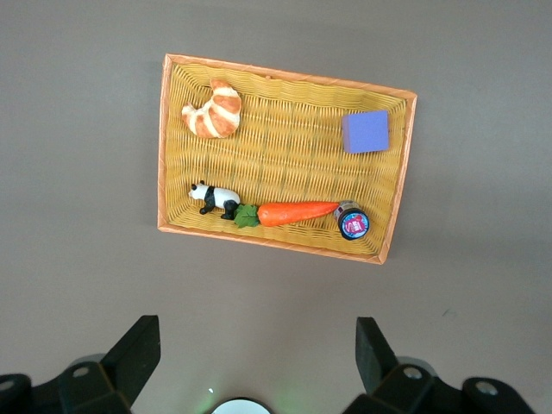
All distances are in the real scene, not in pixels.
The segment joining the point at [272, 234] and the point at [15, 198] has a length of 49.4 centimeters.
The camera depth at the point at [426, 174] is 59.9 centimeters.
The distance between the lens and the point at [290, 141] is 58.9 centimeters.
Relative to the camera, the point at [272, 234] sits at a depth of 58.6 centimeters.
